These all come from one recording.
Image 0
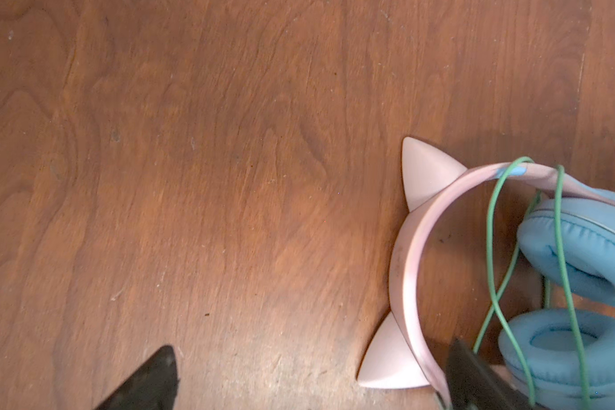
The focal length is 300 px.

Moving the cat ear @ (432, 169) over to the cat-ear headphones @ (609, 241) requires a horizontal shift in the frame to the right.
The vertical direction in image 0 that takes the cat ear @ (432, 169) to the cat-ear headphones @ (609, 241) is down.
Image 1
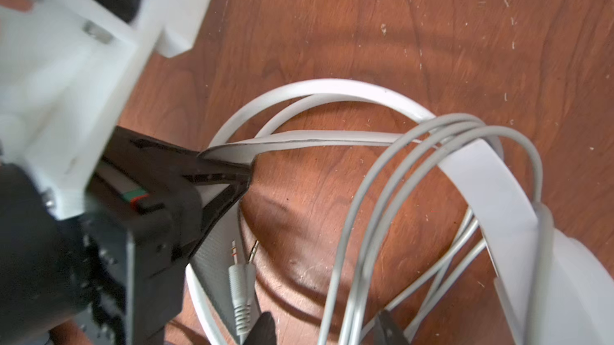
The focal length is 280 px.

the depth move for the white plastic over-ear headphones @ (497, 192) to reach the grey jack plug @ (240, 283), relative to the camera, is farther
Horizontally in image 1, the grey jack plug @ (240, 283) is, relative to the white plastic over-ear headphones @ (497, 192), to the left.
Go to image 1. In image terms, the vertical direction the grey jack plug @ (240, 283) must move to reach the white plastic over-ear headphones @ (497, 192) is up.
